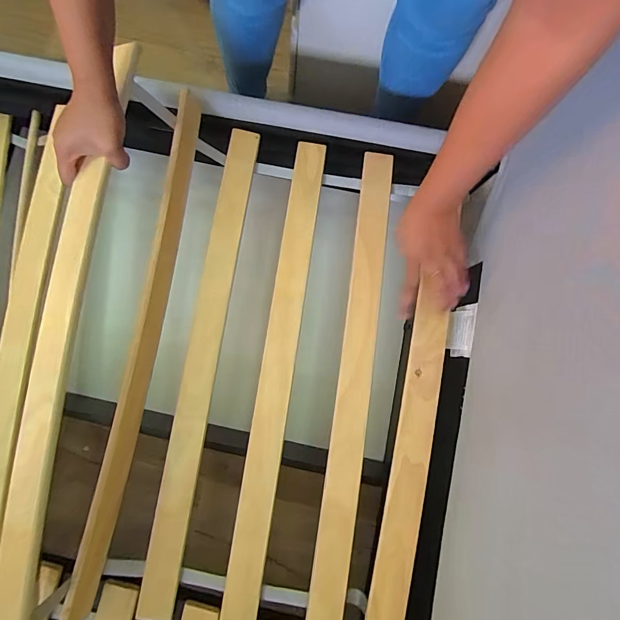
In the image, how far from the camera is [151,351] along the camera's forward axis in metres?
0.523

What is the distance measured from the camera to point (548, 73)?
0.310 m

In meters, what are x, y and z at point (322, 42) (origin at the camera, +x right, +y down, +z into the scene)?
(0.021, -0.515, 0.698)

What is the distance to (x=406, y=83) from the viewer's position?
60.9cm

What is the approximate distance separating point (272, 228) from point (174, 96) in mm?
352

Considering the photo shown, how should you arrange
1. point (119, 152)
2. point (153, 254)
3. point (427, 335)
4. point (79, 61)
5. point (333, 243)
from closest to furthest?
point (79, 61) < point (119, 152) < point (153, 254) < point (427, 335) < point (333, 243)

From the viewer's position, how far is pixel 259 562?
529mm

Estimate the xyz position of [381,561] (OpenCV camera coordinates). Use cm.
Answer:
(9.3, 33.4, 53.3)

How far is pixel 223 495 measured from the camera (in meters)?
0.800

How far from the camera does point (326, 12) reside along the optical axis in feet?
2.091

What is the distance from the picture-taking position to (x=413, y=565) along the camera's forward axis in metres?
0.541

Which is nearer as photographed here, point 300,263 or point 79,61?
point 79,61

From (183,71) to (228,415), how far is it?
86.2 centimetres

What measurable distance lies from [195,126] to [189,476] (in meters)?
0.534

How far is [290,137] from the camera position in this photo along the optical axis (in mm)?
638

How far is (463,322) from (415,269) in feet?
0.434

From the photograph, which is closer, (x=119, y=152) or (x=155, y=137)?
(x=119, y=152)

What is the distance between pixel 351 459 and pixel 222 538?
40.3cm

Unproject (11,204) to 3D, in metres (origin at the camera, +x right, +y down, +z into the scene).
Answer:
(-0.593, -0.210, 0.682)

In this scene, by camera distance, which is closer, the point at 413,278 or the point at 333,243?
the point at 413,278

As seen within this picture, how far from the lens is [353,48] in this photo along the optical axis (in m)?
0.694

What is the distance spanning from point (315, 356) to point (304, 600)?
1.378 feet

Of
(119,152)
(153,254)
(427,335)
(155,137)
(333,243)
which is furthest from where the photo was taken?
(333,243)
